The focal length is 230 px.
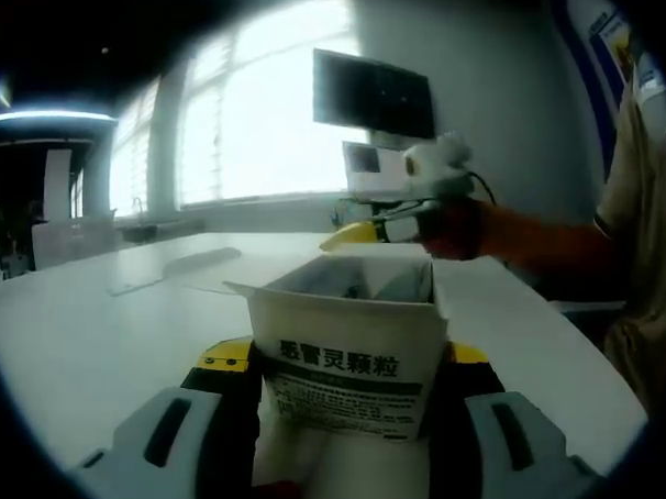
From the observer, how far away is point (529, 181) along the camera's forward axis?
0.878 meters

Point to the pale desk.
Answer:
(99, 340)

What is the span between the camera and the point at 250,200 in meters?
1.653

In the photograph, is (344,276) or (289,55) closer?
(344,276)

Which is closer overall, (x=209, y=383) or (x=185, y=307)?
(x=209, y=383)

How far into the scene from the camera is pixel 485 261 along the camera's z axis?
0.430 m

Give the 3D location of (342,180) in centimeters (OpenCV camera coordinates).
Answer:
(5.6, -41.9, 137.0)

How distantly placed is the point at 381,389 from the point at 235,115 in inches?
84.13

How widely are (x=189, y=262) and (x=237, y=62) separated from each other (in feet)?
7.320

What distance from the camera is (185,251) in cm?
61.4

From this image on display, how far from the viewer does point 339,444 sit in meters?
0.083

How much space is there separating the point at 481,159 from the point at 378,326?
1.297 metres

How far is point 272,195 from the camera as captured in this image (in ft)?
5.175

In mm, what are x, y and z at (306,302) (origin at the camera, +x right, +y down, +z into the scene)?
(-10, 20, 84)

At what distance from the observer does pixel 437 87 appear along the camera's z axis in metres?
0.991

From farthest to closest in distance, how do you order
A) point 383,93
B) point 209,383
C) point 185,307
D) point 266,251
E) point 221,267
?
point 383,93
point 266,251
point 221,267
point 185,307
point 209,383

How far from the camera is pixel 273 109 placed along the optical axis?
1.485 meters

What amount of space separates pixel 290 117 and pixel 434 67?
104.0 centimetres
